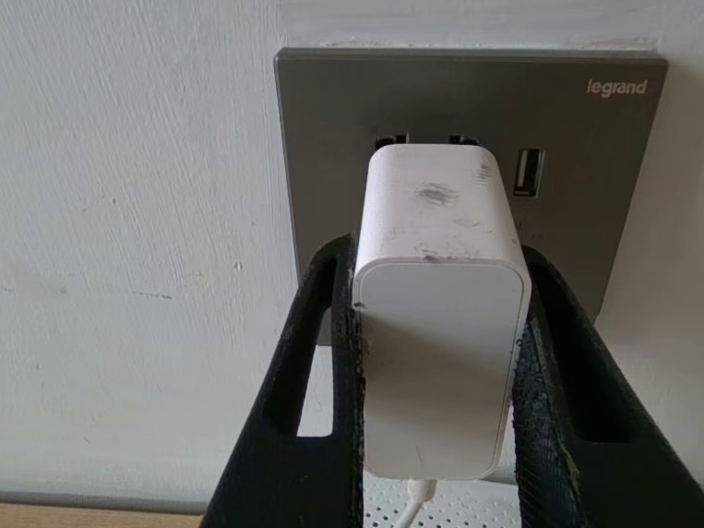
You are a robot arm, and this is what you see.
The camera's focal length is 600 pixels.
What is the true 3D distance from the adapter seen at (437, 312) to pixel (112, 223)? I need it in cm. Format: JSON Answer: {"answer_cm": 10.9}
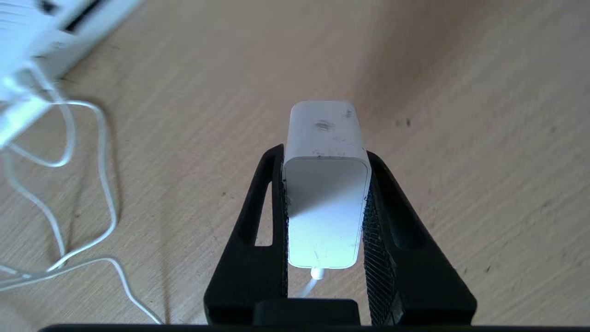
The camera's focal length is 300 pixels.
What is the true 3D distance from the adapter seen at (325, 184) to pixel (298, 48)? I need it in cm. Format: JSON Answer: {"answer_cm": 12.1}
